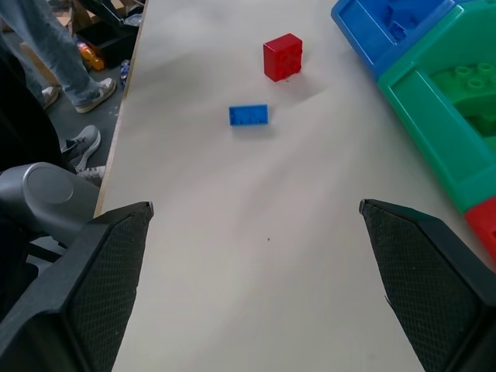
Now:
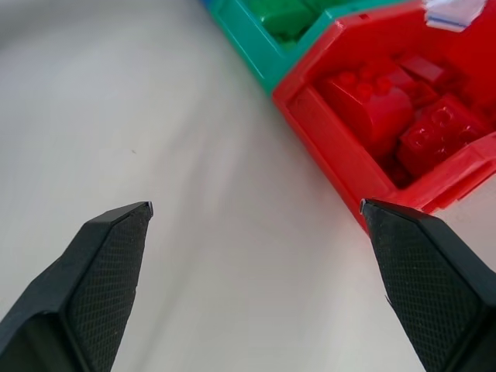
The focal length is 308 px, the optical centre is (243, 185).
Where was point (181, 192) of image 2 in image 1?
[321, 311]
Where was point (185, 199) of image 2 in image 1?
[325, 323]
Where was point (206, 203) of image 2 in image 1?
[351, 336]
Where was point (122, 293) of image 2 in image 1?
on the gripper
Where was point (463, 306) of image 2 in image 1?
on the gripper
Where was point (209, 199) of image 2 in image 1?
[356, 331]
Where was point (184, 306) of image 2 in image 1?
out of view
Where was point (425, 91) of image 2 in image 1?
out of view
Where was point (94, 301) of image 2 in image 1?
on the gripper
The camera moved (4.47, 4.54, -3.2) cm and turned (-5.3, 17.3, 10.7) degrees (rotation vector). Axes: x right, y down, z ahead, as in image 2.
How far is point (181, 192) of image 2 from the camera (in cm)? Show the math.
Match in image 1: (321, 311)
Lens distortion: small
Corrected for the turn = (321, 311) rotated by (5.3, -17.3, -10.7) degrees = (244, 268)
Parallax in y = 268 - 192 = 76 px
Pixels from centre = 268 - 185 = 83 px
Depth = (focal length · move down - pixels from centre · move ahead) / parallax = (308 · 4.54 - 83 · (-3.2)) / 76 = (1398.32 - (-265.6)) / 76 = 1663.92 / 76 = 21.9 cm
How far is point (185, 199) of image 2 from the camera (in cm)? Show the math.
Match in image 1: (325, 323)
Lens distortion: small
Corrected for the turn = (325, 323) rotated by (5.3, -17.3, -10.7) degrees = (249, 277)
Parallax in y = 277 - 199 = 78 px
Pixels from centre = 277 - 185 = 92 px
Depth = (focal length · move down - pixels from centre · move ahead) / parallax = (308 · 4.54 - 92 · (-3.2)) / 78 = (1398.32 - (-294.4)) / 78 = 1692.72 / 78 = 21.7 cm
